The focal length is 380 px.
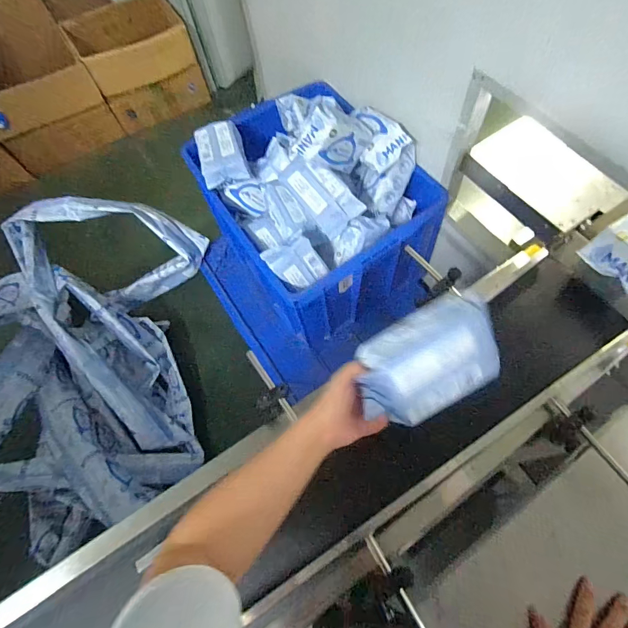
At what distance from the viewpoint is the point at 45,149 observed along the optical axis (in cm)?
193.9

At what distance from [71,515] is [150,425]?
0.34 m

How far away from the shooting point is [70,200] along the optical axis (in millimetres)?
1270

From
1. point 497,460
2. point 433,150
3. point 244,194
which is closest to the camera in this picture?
point 497,460

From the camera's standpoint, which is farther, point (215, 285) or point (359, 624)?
point (215, 285)

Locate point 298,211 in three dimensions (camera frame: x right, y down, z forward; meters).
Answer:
(-0.029, -0.239, 0.891)

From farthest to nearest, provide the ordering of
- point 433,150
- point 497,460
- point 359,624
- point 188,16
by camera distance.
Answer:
point 188,16, point 433,150, point 497,460, point 359,624

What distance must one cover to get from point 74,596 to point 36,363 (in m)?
1.10

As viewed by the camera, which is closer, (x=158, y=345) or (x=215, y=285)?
(x=215, y=285)

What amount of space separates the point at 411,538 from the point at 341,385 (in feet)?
0.76

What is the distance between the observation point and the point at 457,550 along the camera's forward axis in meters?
0.51

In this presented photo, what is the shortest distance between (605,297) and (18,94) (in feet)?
7.63

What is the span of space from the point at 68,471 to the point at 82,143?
1.64 m

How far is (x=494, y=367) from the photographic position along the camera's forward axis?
49.5 cm

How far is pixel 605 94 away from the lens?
529 mm

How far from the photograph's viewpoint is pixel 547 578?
19.56 inches

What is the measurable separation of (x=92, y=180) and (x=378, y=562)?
232.7 cm

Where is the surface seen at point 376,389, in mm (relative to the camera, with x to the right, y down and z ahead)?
(82, 96, 478)

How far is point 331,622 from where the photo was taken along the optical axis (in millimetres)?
472

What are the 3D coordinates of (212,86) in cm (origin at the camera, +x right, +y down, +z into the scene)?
(-55.2, -127.3, 216.7)

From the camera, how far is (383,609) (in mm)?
469

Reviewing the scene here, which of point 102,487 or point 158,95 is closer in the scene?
point 102,487

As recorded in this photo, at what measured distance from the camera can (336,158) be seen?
846 millimetres
